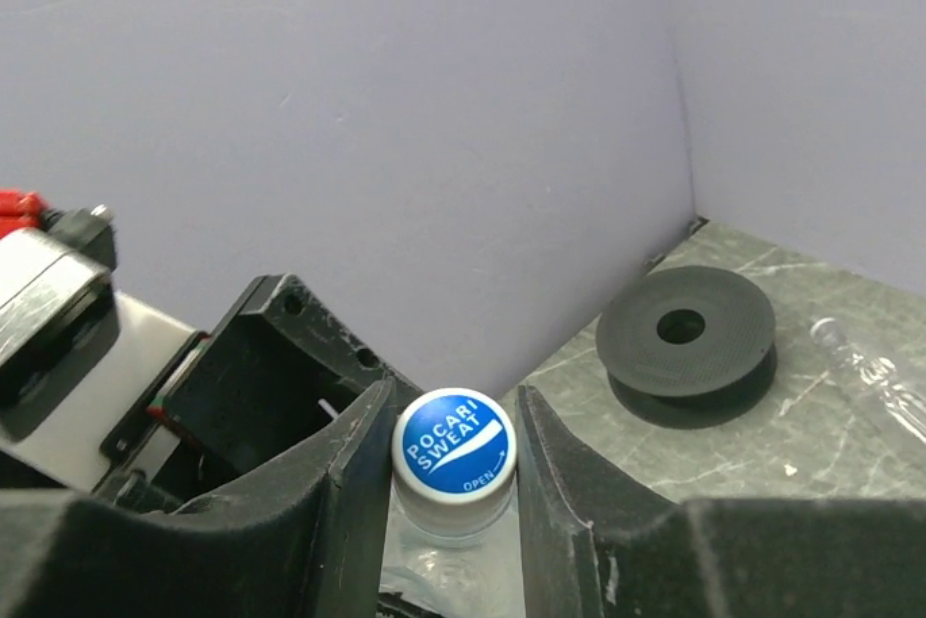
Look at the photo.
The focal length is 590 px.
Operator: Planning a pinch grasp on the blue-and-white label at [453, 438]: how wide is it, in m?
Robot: 0.023 m
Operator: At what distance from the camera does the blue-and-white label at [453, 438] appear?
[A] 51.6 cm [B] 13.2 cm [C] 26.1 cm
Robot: [B] 13.2 cm
